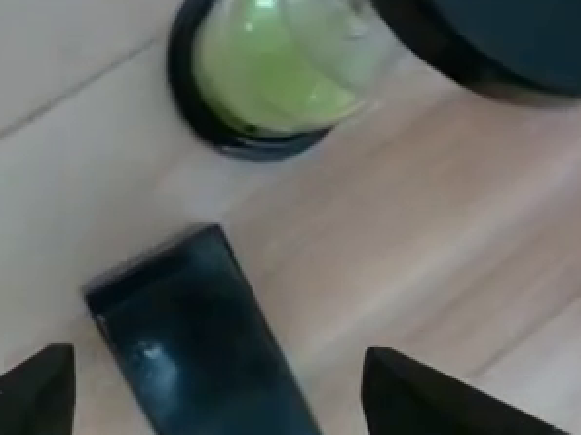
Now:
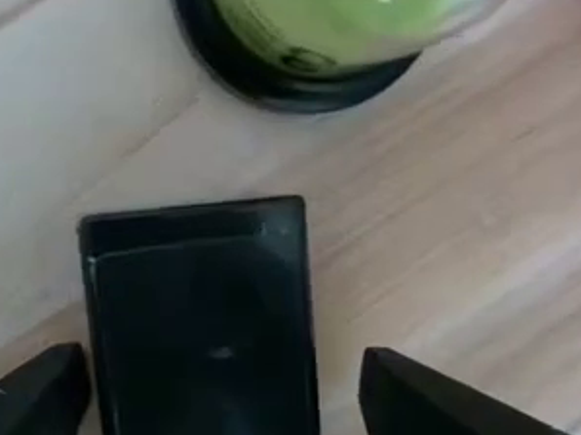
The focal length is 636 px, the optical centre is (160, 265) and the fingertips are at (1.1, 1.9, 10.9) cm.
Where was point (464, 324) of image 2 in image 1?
[381, 309]
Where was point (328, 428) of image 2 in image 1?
[301, 375]
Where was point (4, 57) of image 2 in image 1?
[55, 128]
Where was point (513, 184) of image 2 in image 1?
[412, 205]
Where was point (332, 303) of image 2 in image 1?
[289, 293]
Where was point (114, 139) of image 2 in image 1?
[133, 180]
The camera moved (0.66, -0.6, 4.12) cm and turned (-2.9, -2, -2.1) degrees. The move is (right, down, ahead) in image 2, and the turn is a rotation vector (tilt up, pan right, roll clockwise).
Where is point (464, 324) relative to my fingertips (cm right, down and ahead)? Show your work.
Same point in image 1: (381, 309)
Lens distortion: small
Corrected for the turn = (381, 309) rotated by (2.9, 2, 2.1) degrees = (404, 286)
Shift in x = 404 - 464 = -60 px
Pixels from centre = 404 - 160 = 244 px
Depth = (focal length * move right - pixels from centre * move ahead) / shift = (636 * 0.66 - 244 * 4.12) / (-60) = (419.76 - 1005.28) / (-60) = -585.52 / (-60) = 9.8 cm
Right of the camera = (x - centre x) * depth / focal length = (464 - 160) * 9.8 / 636 = 4.7 cm
Down from the camera = (y - centre y) * depth / focal length = (324 - 265) * 9.8 / 636 = 0.9 cm
Offset = (right, down, depth) - fingertips = (4.7, 0.9, 9.8) - (1.1, 1.9, 10.9) = (3.6, -1.0, -1.1) cm
Would closing now pinch that exact spot? maybe
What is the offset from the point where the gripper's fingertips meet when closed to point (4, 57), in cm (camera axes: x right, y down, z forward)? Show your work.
Same point in image 1: (55, 128)
Lens distortion: small
Corrected for the turn = (55, 128) rotated by (2.9, 2, 2.1) degrees = (82, 91)
Shift in x = 82 - 4 = 78 px
Pixels from centre = 82 - 160 = -78 px
Depth = (focal length * move right - pixels from centre * move ahead) / shift = (636 * 0.66 - (-78) * 4.12) / 78 = (419.76 - (-321.36)) / 78 = 741.12 / 78 = 9.5 cm
Right of the camera = (x - centre x) * depth / focal length = (4 - 160) * 9.5 / 636 = -2.3 cm
Down from the camera = (y - centre y) * depth / focal length = (57 - 265) * 9.5 / 636 = -3.1 cm
Offset = (right, down, depth) - fingertips = (-2.3, -3.1, 9.5) - (1.1, 1.9, 10.9) = (-3.4, -5.0, -1.4) cm
Would closing now pinch that exact spot? no
